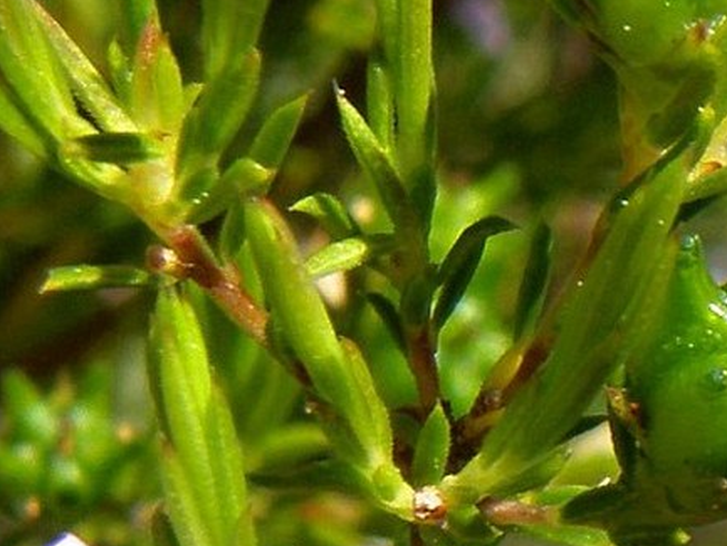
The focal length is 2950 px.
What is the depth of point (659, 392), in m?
0.095
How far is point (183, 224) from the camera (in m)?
0.101
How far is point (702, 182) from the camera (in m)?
0.100
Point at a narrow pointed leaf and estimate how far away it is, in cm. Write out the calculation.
Position in the image: (590, 326)
Edges: (492, 491), (690, 152)
Span in pixels = sqrt((690 - 492)**2 + (491 - 152)**2) = 393 px
True span ~ 1.3 cm
Depth = focal length * true span / span in pixels = 2950 * 1.3 / 393 = 9.8 cm
